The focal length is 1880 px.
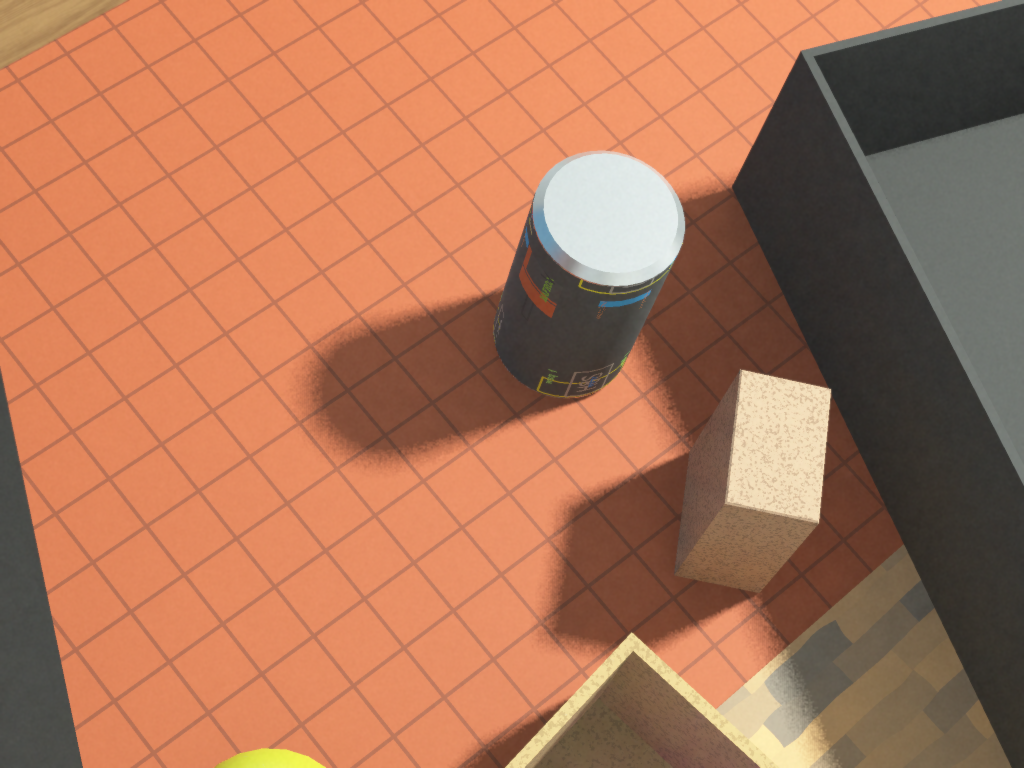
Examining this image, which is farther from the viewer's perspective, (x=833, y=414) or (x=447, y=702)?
(x=833, y=414)

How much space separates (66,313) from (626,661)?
307mm

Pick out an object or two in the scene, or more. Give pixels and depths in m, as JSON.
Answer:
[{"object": "box", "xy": [753, 482], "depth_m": 0.785}]

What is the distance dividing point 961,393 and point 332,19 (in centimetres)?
37.8

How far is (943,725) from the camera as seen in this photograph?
85.0 centimetres

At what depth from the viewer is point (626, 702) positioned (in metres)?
0.808

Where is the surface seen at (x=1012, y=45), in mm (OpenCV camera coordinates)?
(244, -165, 917)

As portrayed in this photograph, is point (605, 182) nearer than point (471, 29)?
Yes

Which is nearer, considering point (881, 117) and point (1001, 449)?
point (1001, 449)

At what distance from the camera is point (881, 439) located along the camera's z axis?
2.879ft

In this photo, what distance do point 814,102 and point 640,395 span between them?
0.525ft

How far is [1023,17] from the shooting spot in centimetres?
89.3

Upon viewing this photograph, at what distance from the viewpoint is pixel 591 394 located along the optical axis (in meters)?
0.894

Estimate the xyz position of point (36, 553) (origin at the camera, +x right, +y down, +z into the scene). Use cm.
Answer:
(-10.8, 3.8, 42.7)

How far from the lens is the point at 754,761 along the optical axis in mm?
752

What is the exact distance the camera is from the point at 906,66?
89.3 cm

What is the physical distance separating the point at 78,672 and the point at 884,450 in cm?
37.8

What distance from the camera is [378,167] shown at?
92.9 centimetres
